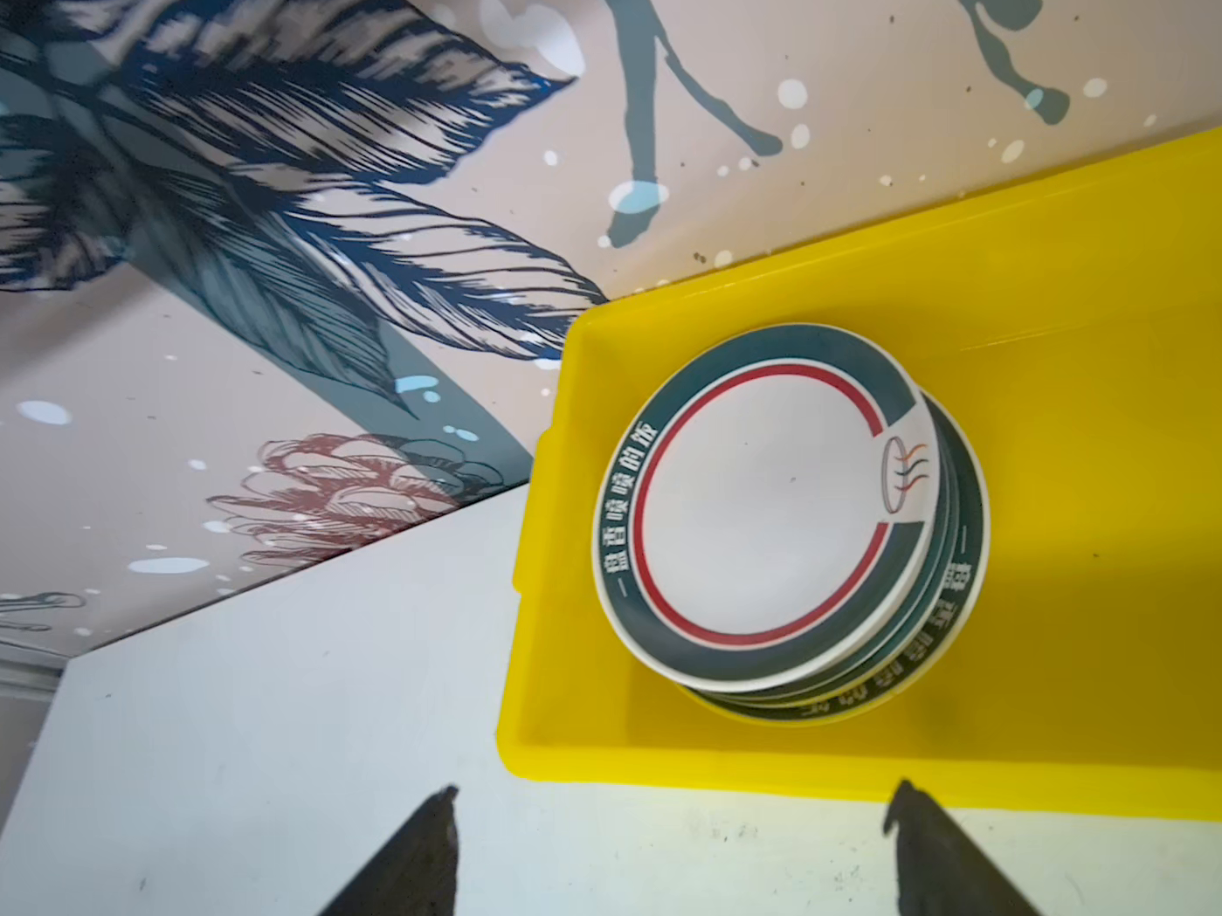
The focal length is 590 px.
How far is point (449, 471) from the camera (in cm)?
47.3
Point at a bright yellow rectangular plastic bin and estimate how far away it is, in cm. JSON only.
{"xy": [1207, 331], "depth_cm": 29.9}
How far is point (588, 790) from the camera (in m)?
0.34
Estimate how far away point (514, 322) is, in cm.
36.8
